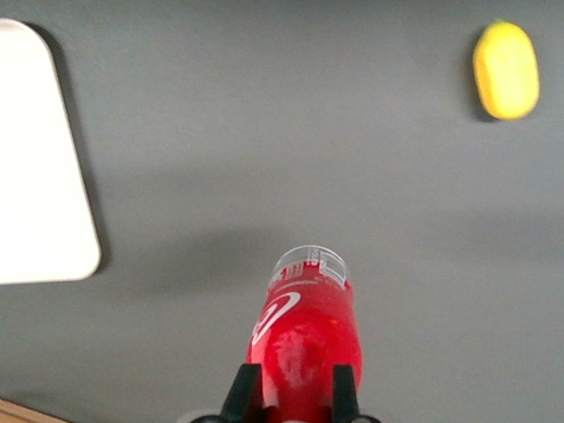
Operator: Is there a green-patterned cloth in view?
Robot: No.
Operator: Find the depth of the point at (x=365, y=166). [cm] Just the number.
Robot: 47.1
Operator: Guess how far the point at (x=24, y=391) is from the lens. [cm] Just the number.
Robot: 58.3
